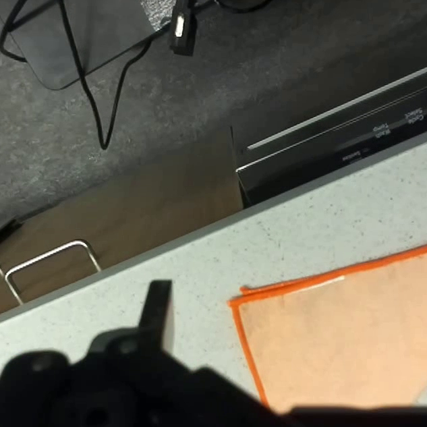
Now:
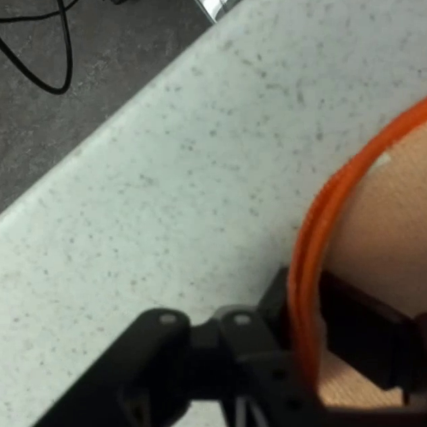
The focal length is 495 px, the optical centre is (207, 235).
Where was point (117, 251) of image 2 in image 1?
[195, 283]
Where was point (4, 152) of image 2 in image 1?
out of view
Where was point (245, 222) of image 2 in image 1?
[248, 282]
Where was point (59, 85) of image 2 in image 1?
[55, 96]
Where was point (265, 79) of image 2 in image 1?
[268, 236]
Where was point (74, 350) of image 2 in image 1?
hidden
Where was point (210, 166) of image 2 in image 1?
[241, 260]
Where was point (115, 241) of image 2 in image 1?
[195, 279]
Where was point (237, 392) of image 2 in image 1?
on the gripper
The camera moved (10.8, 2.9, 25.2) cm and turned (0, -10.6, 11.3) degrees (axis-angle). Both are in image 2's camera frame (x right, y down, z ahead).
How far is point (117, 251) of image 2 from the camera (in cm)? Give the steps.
In image 1: (195, 283)
Lens distortion: small
With the camera's turn undone = (195, 283) rotated by (0, 10.6, -11.3) degrees = (297, 276)
Shift in x = 297 - 117 = 180 px
Pixels from centre = 297 - 207 = 90 px
Depth = (focal length * move right - pixels from centre * move ahead) / shift = (495 * 10.8 - 90 * 25.2) / 180 = (5346 - 2268) / 180 = 3078 / 180 = 17.1 cm
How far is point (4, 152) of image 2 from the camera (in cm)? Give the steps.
In image 1: out of view, so can't triangulate
Depth ~ 116.2 cm
